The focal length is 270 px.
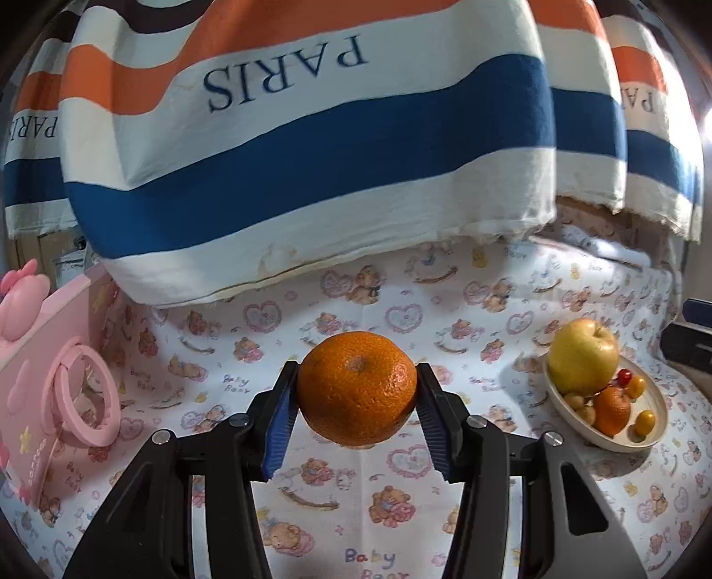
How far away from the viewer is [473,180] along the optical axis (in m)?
0.142

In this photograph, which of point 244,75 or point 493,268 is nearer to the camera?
point 244,75

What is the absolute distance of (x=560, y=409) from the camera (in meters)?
0.185

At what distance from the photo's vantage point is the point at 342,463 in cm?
17.7

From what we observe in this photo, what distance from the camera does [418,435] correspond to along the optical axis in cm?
20.2

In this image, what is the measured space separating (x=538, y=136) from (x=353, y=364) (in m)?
0.161

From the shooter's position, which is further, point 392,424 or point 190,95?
point 190,95

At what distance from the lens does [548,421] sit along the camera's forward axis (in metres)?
0.196

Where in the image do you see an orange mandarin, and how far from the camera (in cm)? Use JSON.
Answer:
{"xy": [357, 394], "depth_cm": 9.0}

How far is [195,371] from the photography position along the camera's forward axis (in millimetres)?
250

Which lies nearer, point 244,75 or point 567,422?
point 244,75

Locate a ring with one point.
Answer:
(49, 379)

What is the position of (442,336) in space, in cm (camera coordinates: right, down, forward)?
(8.9, 4.0, 26.2)

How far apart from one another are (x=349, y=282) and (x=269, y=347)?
0.334 ft

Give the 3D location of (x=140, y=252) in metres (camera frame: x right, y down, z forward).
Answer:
(-0.151, -0.032, 0.148)

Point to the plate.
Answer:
(654,434)

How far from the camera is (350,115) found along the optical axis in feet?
0.503

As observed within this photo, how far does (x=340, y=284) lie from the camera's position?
236mm

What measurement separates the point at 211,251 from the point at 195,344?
0.124 meters

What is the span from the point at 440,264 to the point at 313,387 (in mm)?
173
